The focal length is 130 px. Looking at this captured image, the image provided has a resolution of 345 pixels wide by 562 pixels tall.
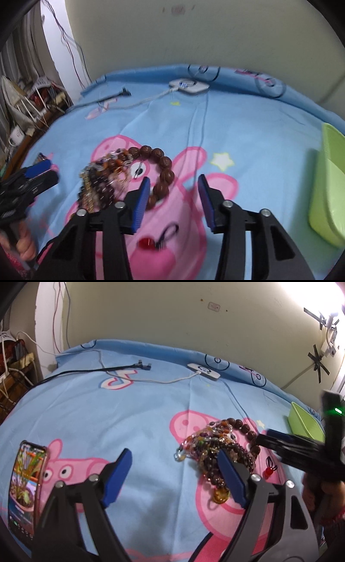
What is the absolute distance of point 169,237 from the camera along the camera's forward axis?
10.5cm

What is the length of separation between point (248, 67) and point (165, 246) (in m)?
0.35

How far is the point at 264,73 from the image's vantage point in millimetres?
209

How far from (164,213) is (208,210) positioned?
0.06 metres

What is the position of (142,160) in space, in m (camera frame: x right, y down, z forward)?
(-0.042, 0.018, 0.172)

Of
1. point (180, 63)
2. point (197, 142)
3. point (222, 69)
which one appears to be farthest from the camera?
point (180, 63)

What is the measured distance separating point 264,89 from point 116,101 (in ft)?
1.17

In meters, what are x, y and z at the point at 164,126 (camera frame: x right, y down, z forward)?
(-0.015, -0.033, 0.210)

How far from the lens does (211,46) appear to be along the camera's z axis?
0.752 ft

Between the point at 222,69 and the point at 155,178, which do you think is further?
the point at 222,69

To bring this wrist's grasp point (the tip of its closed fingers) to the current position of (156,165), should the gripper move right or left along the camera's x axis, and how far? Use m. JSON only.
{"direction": "left", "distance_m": 0.023}

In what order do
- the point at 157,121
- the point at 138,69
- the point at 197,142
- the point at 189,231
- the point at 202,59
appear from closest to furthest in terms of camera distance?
the point at 189,231 < the point at 197,142 < the point at 157,121 < the point at 202,59 < the point at 138,69

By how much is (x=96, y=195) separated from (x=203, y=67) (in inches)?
12.71

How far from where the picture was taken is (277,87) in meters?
0.19

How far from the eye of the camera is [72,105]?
20.05 inches

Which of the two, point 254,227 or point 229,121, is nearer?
point 254,227

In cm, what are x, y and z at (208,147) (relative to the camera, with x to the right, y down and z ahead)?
(4.5, 0.1, 16.8)

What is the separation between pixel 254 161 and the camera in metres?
0.14

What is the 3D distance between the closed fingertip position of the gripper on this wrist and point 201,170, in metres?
0.04

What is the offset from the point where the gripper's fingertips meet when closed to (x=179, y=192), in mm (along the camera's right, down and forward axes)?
(5, 11, 6)

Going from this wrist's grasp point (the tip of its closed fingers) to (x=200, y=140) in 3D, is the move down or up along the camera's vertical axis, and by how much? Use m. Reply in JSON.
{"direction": "up", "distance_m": 0.045}

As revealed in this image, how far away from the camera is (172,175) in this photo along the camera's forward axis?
0.14 m

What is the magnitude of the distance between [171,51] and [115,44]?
0.23 m

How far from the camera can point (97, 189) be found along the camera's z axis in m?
0.12

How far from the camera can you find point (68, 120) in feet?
1.05

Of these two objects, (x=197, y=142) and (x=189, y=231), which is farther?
(x=197, y=142)

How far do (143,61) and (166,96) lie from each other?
0.600ft
